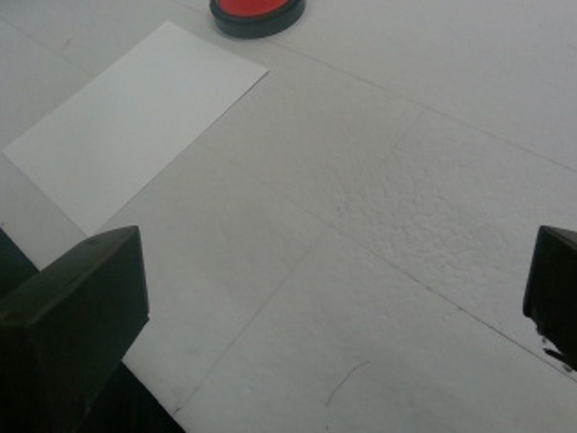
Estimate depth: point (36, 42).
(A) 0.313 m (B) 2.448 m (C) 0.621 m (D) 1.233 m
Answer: (A)
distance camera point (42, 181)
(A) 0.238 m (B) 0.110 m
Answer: (A)
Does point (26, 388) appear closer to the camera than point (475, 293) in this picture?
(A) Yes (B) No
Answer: (A)
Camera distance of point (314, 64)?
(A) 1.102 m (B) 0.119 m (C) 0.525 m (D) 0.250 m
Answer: (D)
